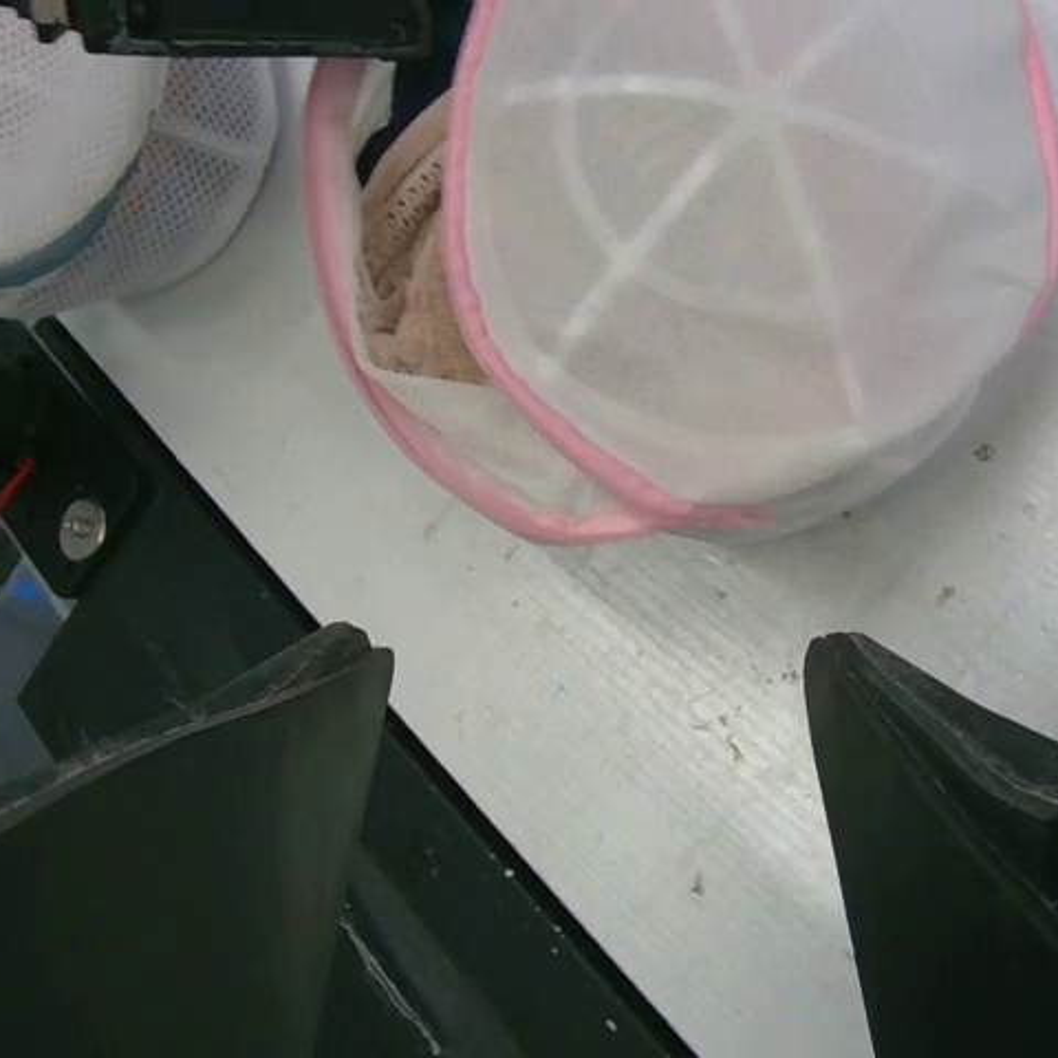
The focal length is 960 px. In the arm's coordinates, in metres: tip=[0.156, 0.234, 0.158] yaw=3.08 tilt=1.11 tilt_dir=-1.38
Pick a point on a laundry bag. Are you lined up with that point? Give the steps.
Laundry bag: pixel (23, 170)
Where the gripper would land if it went straight down: (828, 670)
Error right in the image: about -0.266 m
Error up in the image: about 0.180 m
Image right, in the arm's axes = (cos(yaw), sin(yaw)) = (cos(3.08), sin(3.08)) = (-0.998, 0.062)
Image up, in the arm's axes = (-sin(yaw), cos(yaw)) = (-0.062, -0.998)
Move = error right * image right + error up * image up = -0.266 * (-0.998, 0.062) + 0.180 * (-0.062, -0.998) = (0.254, -0.196) m
Target = tip + move = (0.156, 0.234) + (0.254, -0.196) = (0.410, 0.038) m
Length of the move = sqrt(0.254^2 + (-0.196)^2) = 0.321 m
Lined up (within 0.02 m)? 0.321 >= 0.02, so no
